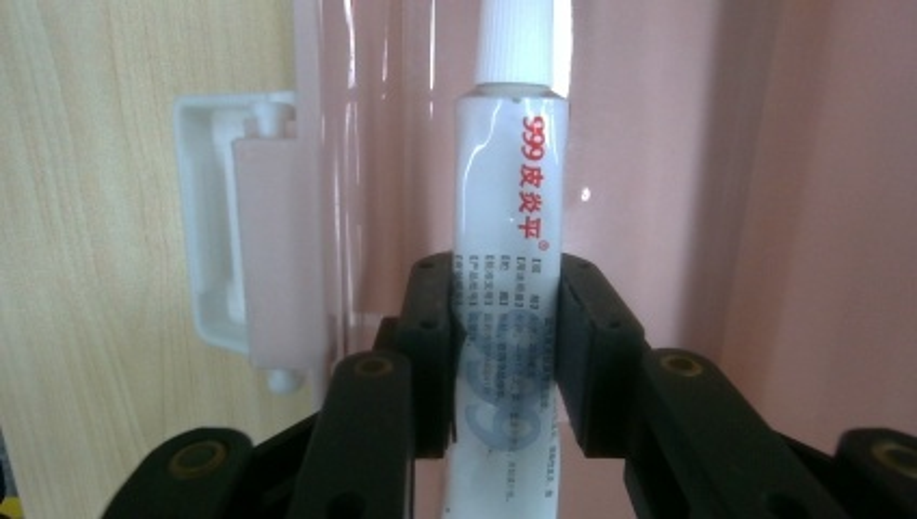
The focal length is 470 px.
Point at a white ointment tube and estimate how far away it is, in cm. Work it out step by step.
Pixel: (509, 325)
Edges: (454, 257), (559, 261)
Size in the image = sqrt((559 - 454)^2 + (261 - 257)^2) = 105 px
Real size ≈ 2.0 cm
Depth = focal length * real size / size in the image = 470 * 2.0 / 105 = 9.0 cm
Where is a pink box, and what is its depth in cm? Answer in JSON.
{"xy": [671, 163], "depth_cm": 18.7}
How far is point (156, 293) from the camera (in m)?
0.189
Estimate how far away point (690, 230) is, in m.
0.195
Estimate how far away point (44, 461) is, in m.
0.204
